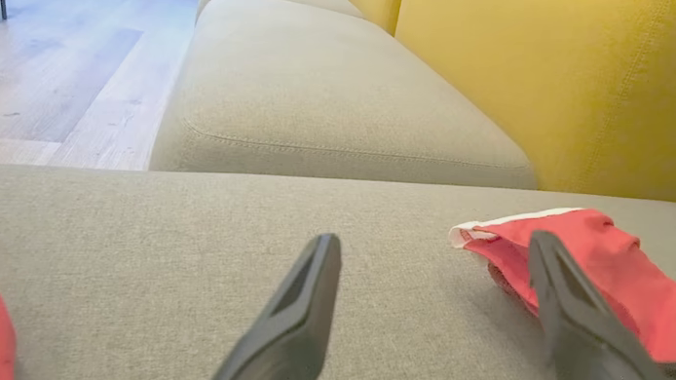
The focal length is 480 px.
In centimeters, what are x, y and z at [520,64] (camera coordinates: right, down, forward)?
(35.5, -24.7, 89.2)

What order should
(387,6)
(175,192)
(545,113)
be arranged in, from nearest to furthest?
(175,192)
(545,113)
(387,6)

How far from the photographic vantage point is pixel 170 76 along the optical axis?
1879 millimetres

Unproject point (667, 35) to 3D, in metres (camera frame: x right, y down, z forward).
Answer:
(0.476, -0.229, 0.620)

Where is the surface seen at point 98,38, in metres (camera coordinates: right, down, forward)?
(-0.947, -0.610, 2.130)

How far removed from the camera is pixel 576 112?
723 millimetres

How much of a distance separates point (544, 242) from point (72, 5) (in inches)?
113.36

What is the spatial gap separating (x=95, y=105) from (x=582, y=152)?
136.3cm

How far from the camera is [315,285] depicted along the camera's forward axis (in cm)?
8.9

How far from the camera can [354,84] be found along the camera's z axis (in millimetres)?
849

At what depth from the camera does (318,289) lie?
8.9cm

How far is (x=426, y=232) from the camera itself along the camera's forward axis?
1.317ft

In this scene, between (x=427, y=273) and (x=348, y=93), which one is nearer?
(x=427, y=273)

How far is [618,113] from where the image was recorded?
0.674 meters

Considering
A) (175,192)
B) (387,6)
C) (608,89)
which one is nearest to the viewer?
(175,192)

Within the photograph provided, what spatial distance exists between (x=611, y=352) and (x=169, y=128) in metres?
0.677

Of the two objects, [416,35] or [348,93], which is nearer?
[348,93]

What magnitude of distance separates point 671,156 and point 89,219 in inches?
31.75

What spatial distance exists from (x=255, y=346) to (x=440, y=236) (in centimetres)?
33.7

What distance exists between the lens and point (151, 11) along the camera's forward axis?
8.997 feet

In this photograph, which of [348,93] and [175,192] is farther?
[348,93]

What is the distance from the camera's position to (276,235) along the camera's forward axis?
1.209 ft

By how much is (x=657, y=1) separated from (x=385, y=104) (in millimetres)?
436
